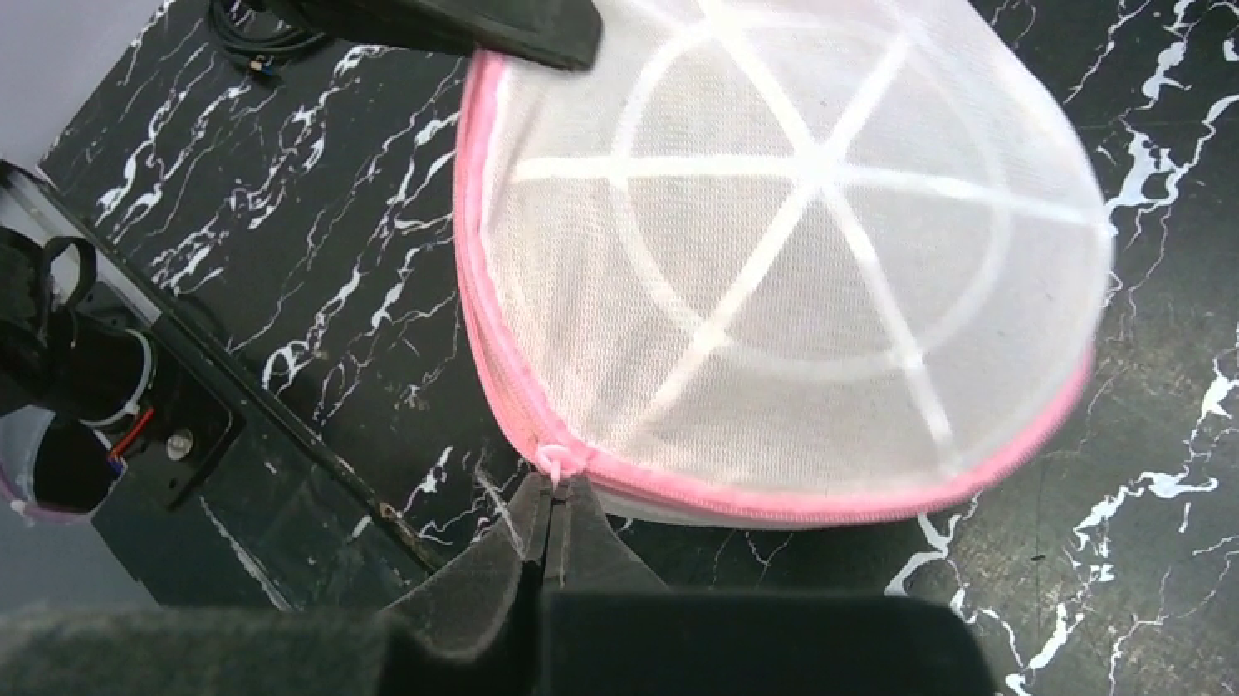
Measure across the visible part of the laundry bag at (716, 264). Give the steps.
Actual size ≈ 15.1 cm
Edge pixels: (457, 264), (1110, 264)
Size in the image = 1110 − 457 = 653 px
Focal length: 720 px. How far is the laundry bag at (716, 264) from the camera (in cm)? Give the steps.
Distance = focal length × actual size ÷ size in the image = 720 × 15.1 ÷ 653 = 16.6 cm
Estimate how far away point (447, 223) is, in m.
0.42
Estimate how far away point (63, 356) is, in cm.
39.6
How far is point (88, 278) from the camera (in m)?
0.44
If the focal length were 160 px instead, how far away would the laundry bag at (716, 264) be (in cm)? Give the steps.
Distance = focal length × actual size ÷ size in the image = 160 × 15.1 ÷ 653 = 3.7 cm
